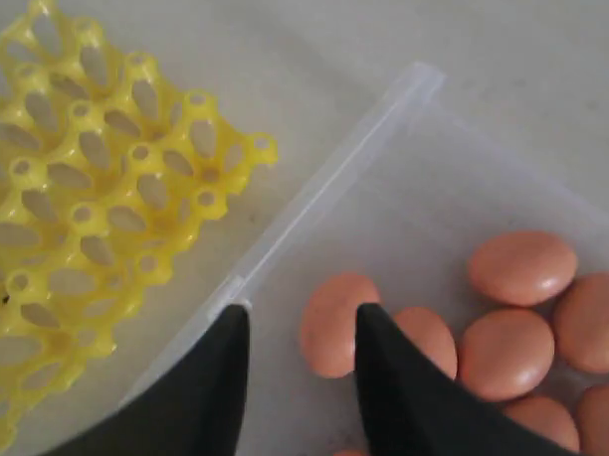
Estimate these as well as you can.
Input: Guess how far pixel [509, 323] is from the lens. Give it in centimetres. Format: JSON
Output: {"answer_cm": 26.5}
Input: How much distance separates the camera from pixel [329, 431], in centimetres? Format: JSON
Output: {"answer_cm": 28.8}
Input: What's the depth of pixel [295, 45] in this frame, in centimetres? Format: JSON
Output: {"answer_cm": 37.0}
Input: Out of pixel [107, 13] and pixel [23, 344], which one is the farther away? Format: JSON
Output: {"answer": "pixel [107, 13]"}
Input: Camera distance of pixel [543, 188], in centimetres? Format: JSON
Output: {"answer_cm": 32.7}
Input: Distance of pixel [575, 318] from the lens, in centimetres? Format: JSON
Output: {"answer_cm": 26.7}
